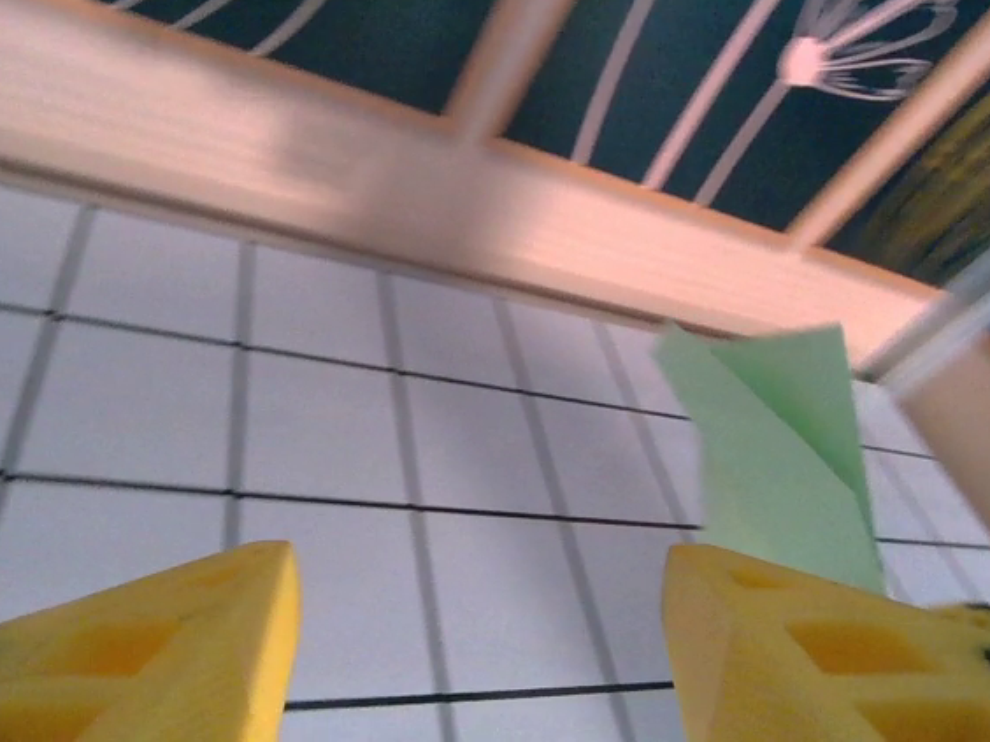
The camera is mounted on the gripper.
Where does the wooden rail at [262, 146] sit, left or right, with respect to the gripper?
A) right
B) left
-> B) left
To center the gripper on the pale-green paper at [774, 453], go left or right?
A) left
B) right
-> B) right
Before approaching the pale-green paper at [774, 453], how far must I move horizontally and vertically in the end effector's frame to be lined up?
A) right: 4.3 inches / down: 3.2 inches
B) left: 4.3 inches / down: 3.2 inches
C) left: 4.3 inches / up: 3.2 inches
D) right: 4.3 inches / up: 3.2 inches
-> A) right: 4.3 inches / down: 3.2 inches
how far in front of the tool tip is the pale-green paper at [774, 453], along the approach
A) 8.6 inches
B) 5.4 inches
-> B) 5.4 inches
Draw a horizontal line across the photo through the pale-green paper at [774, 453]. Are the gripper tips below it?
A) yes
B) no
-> A) yes
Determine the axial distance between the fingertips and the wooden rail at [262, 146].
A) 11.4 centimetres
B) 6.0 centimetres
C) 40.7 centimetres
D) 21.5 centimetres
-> C) 40.7 centimetres
